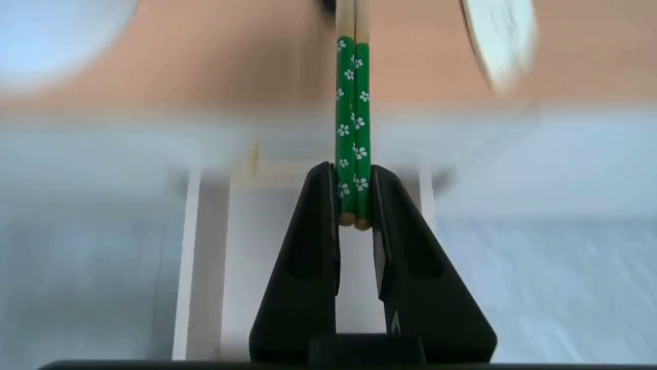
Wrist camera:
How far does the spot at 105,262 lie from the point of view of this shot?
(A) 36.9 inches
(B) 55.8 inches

A

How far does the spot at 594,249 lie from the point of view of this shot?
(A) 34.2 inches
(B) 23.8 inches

A

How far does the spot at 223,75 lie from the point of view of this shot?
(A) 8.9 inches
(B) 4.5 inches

A

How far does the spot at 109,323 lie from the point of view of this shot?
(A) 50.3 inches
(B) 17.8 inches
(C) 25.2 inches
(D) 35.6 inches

D

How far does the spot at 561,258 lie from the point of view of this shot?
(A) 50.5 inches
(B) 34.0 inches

B

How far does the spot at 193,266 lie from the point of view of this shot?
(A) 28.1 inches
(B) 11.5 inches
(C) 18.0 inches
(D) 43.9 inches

C

